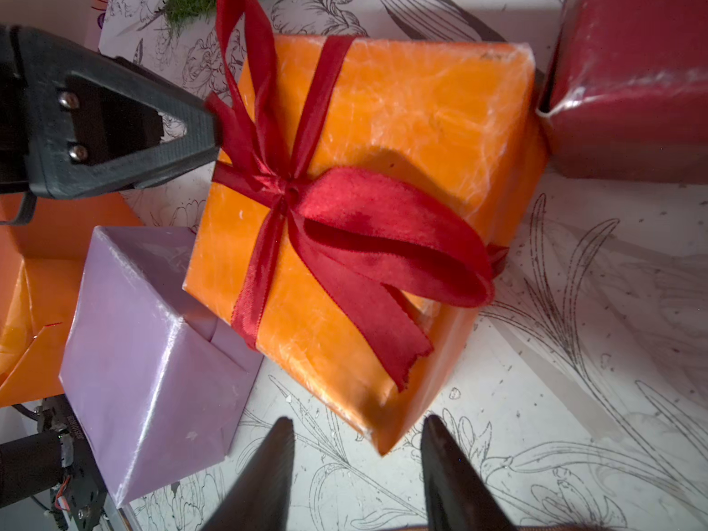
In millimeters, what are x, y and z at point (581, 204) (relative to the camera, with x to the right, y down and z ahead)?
(107, -27, 143)

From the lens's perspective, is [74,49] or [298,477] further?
[298,477]

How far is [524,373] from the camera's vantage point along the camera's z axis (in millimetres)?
151

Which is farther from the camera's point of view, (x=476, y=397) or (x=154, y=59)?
(x=154, y=59)

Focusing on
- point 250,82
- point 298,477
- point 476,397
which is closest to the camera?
point 250,82

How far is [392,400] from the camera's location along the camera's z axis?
10.6 cm

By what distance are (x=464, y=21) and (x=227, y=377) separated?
0.257 metres

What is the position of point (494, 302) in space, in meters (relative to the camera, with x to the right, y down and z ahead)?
(0.073, 0.018, 0.160)

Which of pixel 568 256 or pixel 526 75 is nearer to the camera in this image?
pixel 526 75

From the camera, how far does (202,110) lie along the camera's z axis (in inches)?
5.55

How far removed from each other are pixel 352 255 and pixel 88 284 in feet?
0.789

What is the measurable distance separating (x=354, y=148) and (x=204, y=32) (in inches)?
12.06

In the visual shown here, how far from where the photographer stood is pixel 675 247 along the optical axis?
0.126m

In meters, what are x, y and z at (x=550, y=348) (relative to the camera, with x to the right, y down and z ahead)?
(0.094, 0.037, 0.147)

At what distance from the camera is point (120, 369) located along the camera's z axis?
7.93 inches

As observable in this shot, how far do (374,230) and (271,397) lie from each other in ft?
0.619

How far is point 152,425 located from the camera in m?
0.185

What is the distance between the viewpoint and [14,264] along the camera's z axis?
0.752 feet

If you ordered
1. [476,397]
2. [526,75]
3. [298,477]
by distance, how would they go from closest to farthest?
[526,75] < [476,397] < [298,477]

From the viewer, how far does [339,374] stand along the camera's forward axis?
115 mm

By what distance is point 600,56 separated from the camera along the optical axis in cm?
8.1

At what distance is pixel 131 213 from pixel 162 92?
0.280 meters

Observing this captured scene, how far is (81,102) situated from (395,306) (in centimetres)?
16.6
